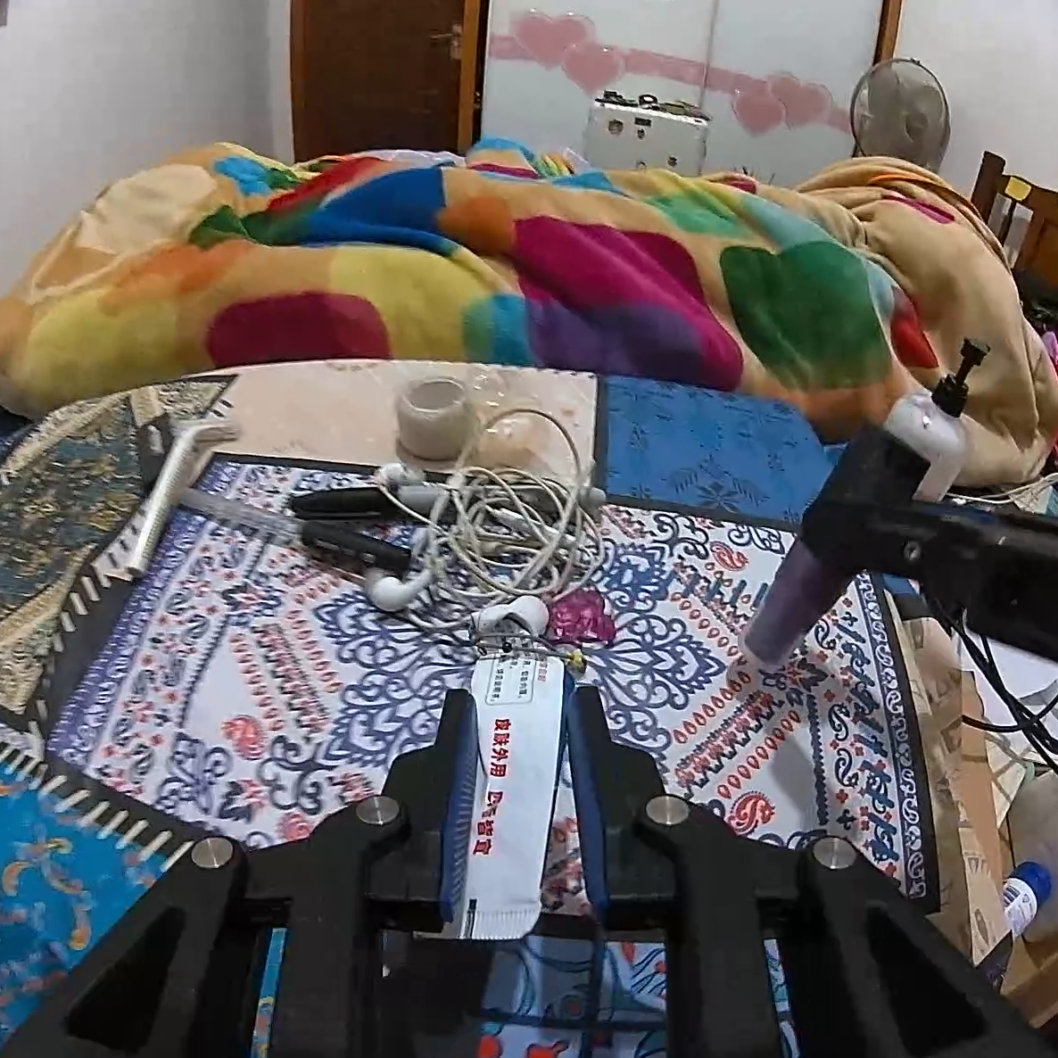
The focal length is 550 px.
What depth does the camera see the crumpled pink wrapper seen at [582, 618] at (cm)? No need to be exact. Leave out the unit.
19
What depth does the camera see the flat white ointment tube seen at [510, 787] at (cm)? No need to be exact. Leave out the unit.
10
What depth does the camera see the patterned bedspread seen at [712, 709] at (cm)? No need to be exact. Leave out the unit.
17
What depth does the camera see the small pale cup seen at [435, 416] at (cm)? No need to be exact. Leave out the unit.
23
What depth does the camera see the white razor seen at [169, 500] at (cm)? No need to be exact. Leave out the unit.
21
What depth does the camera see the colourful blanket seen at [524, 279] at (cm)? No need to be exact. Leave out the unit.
35
